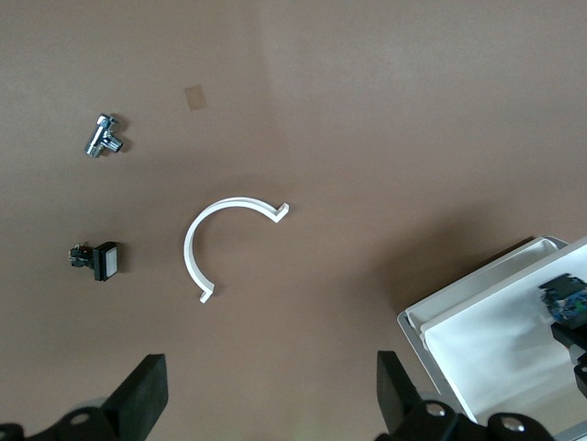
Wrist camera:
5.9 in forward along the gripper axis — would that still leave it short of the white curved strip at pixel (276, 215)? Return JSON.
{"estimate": true}
